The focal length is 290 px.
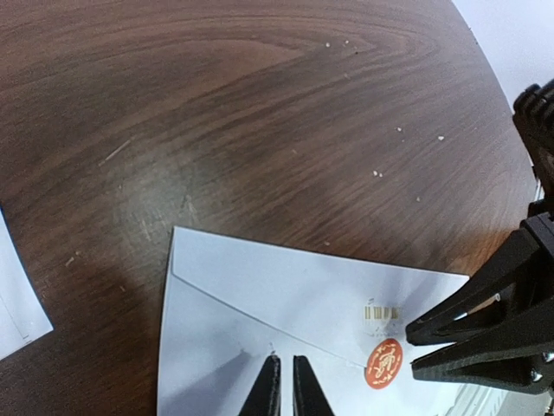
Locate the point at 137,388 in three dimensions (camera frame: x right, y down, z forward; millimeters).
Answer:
(-55, 64, 87)

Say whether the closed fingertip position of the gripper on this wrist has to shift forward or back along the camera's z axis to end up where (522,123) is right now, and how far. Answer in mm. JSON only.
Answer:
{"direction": "back", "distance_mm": 21}

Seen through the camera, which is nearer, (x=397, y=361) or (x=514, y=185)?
(x=397, y=361)

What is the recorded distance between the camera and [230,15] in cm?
13.4

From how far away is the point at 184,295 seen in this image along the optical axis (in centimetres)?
10.3

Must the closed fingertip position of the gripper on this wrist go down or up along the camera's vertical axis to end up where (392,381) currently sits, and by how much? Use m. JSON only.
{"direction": "down", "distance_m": 0.045}

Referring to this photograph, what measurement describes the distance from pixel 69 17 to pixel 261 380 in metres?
0.172

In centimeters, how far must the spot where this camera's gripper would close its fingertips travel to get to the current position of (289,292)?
3.7

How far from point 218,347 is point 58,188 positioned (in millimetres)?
87

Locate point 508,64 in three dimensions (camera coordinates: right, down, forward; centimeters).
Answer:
(41.3, -28.0, 37.5)

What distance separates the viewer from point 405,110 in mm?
195

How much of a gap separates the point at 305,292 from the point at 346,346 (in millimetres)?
38

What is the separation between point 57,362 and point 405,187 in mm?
204

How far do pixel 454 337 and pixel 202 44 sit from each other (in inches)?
7.84

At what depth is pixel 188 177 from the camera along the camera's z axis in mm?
111

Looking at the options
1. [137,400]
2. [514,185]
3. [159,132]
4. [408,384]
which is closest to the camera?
[137,400]

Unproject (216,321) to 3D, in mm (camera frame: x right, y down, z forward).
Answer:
(-26, 41, 107)

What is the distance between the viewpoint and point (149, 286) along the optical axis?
0.319ft

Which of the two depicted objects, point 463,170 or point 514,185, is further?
point 514,185

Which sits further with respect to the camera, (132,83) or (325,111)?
(325,111)

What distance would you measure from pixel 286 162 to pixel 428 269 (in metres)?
0.121

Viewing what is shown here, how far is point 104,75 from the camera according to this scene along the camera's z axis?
98mm

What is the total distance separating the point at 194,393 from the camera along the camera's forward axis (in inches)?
3.81

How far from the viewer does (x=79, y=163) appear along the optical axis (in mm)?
90

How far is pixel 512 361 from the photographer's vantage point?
0.102 m

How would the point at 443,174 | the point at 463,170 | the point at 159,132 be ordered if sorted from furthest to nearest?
the point at 463,170, the point at 443,174, the point at 159,132

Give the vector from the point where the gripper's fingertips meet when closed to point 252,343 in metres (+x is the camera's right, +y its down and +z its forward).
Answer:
(-0.014, -0.001, 0.020)
